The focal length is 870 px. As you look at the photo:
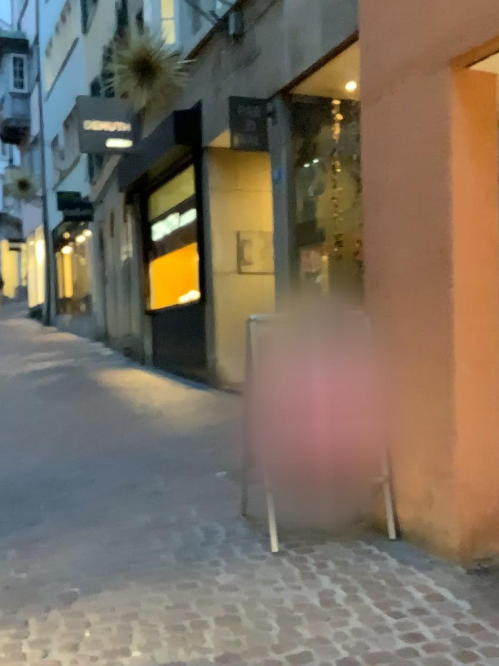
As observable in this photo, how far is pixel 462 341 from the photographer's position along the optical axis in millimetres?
3894

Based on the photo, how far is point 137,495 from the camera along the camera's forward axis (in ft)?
16.4

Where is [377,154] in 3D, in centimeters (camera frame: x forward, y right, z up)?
(431, 63, 88)

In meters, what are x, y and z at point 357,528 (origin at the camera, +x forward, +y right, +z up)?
(4.37, 0.55, -0.99)

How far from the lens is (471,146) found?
3.89 meters

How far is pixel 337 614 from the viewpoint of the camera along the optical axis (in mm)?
3296

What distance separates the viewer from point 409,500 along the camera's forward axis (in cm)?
408

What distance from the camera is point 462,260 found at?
3892 mm

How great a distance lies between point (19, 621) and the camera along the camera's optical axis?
10.9ft

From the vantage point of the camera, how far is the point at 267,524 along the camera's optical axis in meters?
4.17

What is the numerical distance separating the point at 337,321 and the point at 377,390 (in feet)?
1.36

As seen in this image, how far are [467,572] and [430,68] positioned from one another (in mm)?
2231

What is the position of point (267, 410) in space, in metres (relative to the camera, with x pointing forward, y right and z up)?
(4.31, 0.09, -0.38)

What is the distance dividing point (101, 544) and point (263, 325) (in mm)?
1340

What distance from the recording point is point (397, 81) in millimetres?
4130
